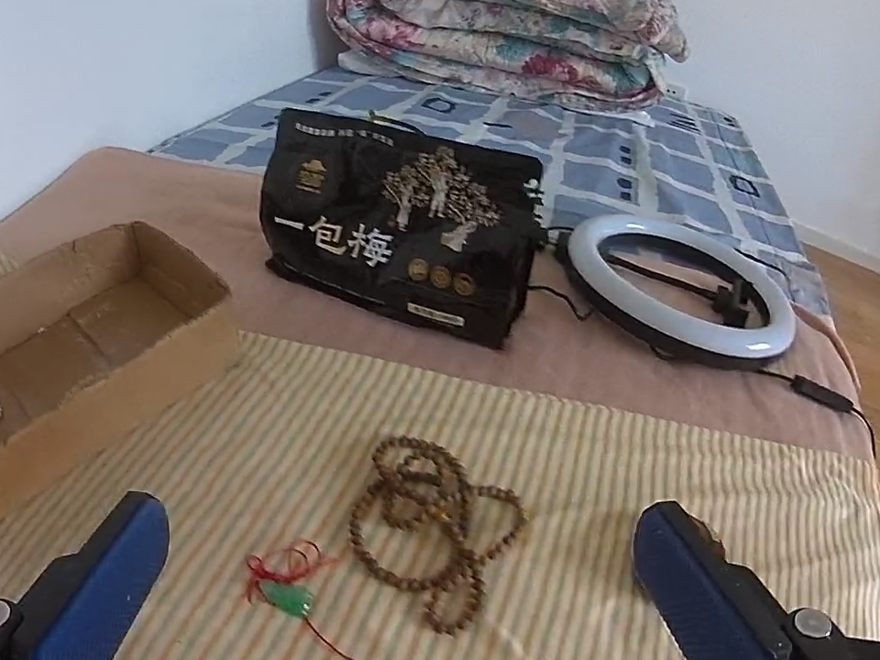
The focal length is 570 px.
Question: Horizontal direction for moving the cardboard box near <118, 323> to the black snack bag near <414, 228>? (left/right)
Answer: Right

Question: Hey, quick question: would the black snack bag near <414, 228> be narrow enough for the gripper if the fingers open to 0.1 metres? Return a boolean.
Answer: False

